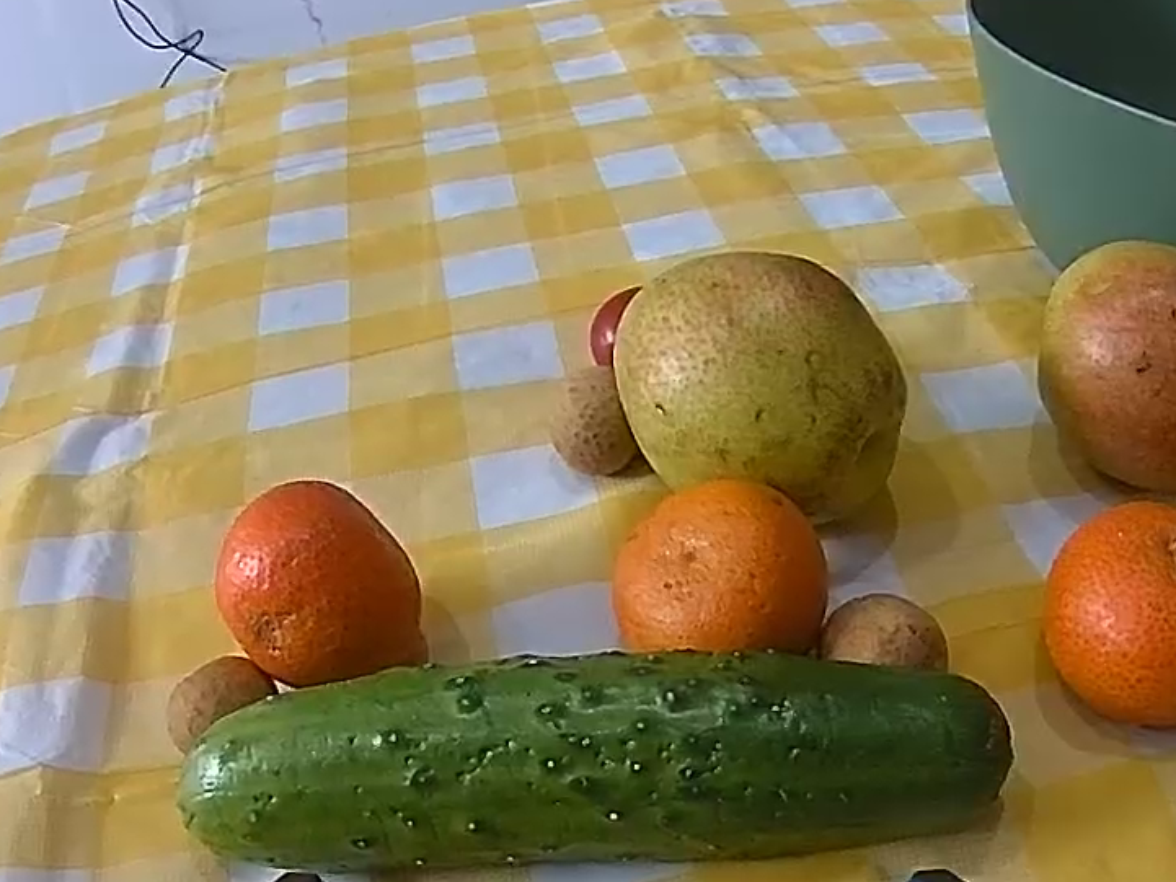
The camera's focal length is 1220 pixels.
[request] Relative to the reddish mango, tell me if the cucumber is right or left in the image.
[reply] left
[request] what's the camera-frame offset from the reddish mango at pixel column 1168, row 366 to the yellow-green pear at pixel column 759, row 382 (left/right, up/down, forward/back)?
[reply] left 3.8 in, down 0.3 in, back 0.1 in
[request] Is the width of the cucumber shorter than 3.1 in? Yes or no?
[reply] yes
